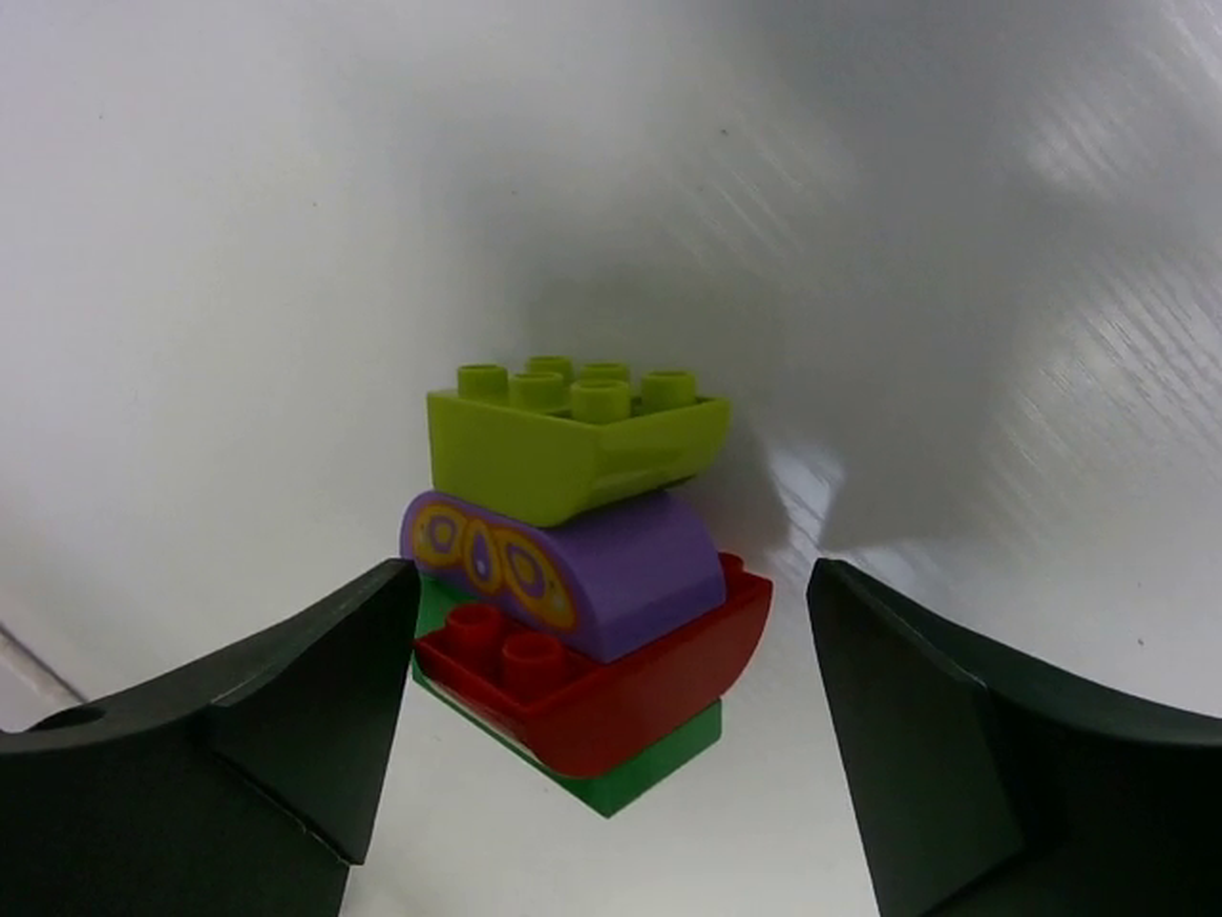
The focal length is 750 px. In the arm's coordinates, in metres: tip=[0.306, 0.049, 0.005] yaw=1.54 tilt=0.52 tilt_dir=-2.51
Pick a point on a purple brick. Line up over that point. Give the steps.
Purple brick: pixel (608, 581)
Where the gripper would land: (610, 576)
Offset right in the picture ≈ 0.009 m
Offset up in the picture ≈ 0.016 m
Picture right, in the arm's axes = (cos(yaw), sin(yaw)) = (cos(1.54), sin(1.54)) = (0.031, 1.000)
Picture up, in the arm's axes = (-sin(yaw), cos(yaw)) = (-1.000, 0.031)
Move = offset right · picture right + offset up · picture up = 0.009 · (0.031, 1.000) + 0.016 · (-1.000, 0.031) = (-0.016, 0.009) m
New position = tip + move = (0.306, 0.049) + (-0.016, 0.009) = (0.290, 0.058) m
Length of the move = √((-0.016)² + 0.009²) = 0.018 m
Lined up already (within 0.02 m)? 0.018 < 0.02, so yes
